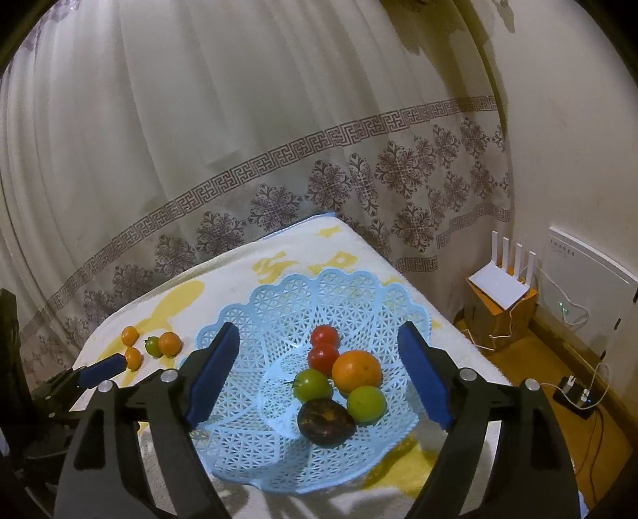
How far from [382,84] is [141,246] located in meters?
0.74

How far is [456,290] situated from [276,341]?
85.8cm

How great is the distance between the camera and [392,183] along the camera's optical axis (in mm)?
575

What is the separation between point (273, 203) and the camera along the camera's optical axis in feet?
2.00

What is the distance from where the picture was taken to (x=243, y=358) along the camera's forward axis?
0.23 meters

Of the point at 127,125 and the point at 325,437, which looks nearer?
the point at 325,437

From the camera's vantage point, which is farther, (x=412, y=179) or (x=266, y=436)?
(x=412, y=179)

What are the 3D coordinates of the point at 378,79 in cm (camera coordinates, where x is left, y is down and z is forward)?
(-14.2, -41.6, 43.4)

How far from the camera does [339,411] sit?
15.1 cm

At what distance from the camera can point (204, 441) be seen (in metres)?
0.13

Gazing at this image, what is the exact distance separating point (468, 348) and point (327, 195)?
0.53 metres

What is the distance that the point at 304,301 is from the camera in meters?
0.27

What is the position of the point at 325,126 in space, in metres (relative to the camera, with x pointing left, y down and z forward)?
(-0.024, -0.329, 0.535)

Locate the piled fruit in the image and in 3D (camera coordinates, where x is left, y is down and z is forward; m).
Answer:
(355,371), at (-0.029, 0.082, 0.168)

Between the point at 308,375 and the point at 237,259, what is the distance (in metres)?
0.38

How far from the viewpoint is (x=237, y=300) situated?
0.37 m

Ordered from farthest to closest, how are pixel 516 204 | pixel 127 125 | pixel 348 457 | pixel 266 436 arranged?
pixel 516 204 → pixel 127 125 → pixel 266 436 → pixel 348 457

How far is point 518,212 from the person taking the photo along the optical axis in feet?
2.11

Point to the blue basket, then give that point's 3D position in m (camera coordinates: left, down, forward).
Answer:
(279, 308), at (0.041, 0.052, 0.268)
